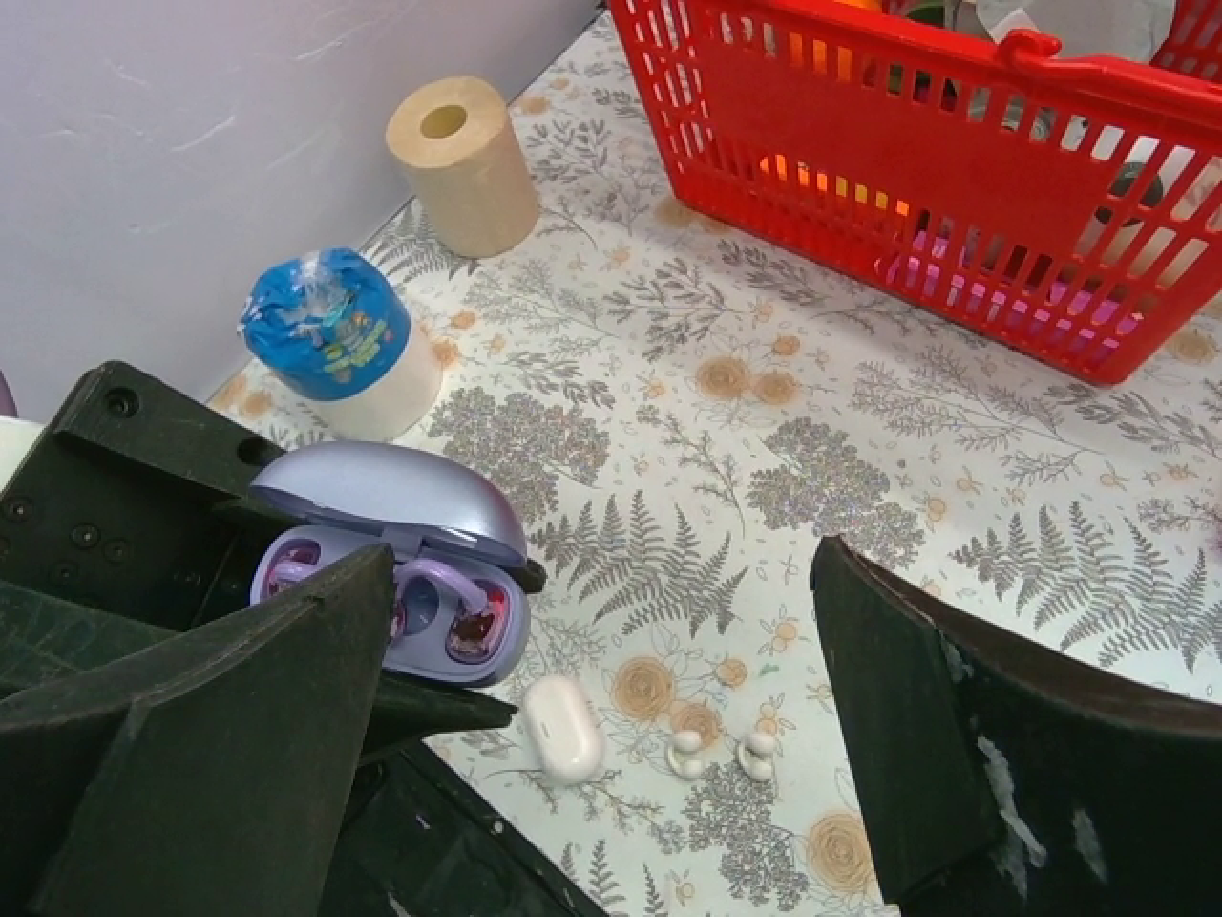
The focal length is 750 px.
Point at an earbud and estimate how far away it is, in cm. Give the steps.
Position in the image: (757, 749)
Edge pixels: (753, 779), (757, 732)
Apparent span = √((757 - 753)² + (779 - 732)²) = 47 px
True span ≈ 2.8 cm
Distance from the camera = focal length · true span / apparent span = 750 · 2.8 / 47 = 44.7 cm
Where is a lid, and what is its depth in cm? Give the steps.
Position in the image: (379, 488)
Edge pixels: (269, 464), (520, 522)
Apparent span = √((520 - 269)² + (522 - 464)²) = 258 px
True span ≈ 5.6 cm
Distance from the camera = focal length · true span / apparent span = 750 · 5.6 / 258 = 16.3 cm
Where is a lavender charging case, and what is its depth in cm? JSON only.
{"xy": [413, 501], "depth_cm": 15.3}
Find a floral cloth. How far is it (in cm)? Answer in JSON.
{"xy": [684, 400], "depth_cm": 57.3}
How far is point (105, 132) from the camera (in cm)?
55.0
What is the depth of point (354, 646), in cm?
12.5
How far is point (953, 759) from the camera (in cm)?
9.0
